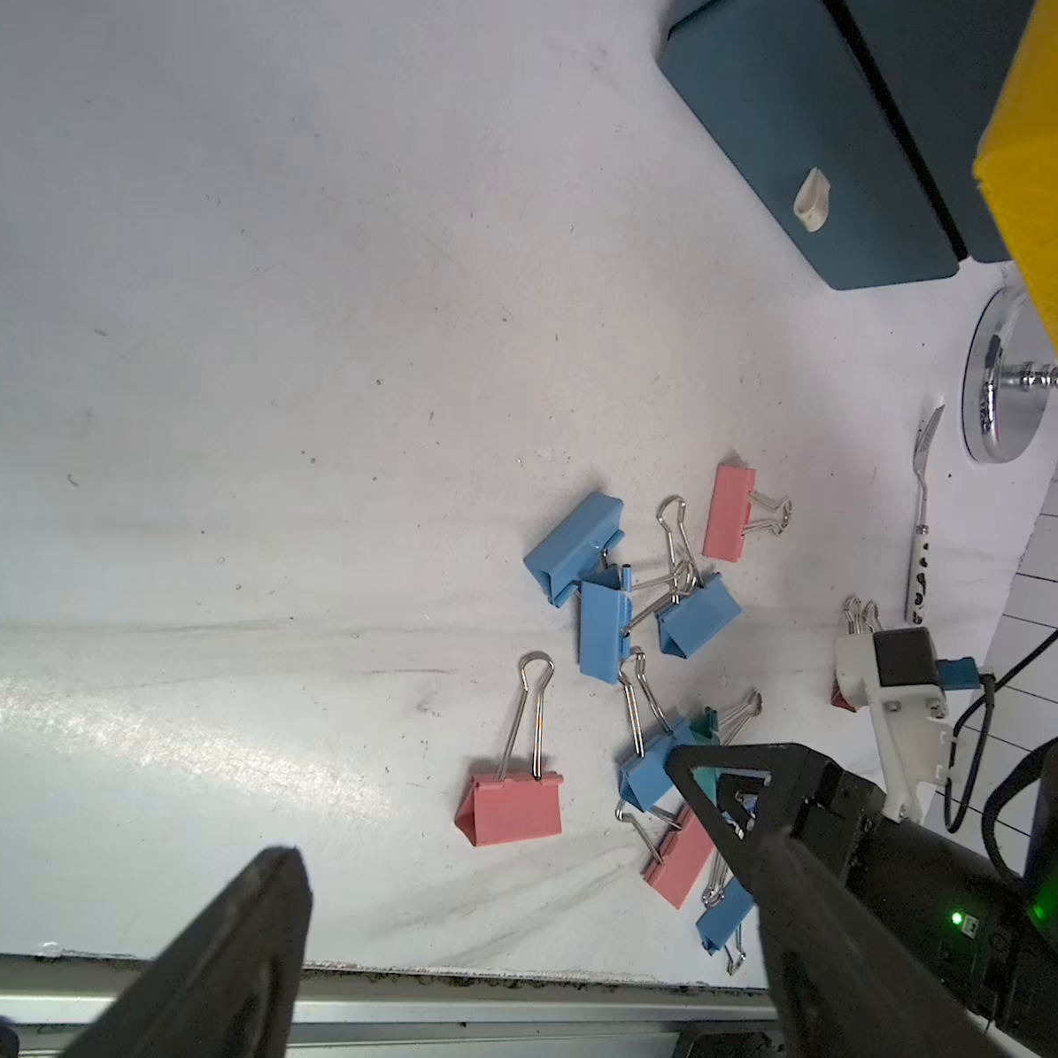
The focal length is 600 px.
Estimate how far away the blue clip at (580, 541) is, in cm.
26.9
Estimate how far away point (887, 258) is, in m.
0.327
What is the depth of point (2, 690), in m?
0.174
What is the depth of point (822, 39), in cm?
22.7
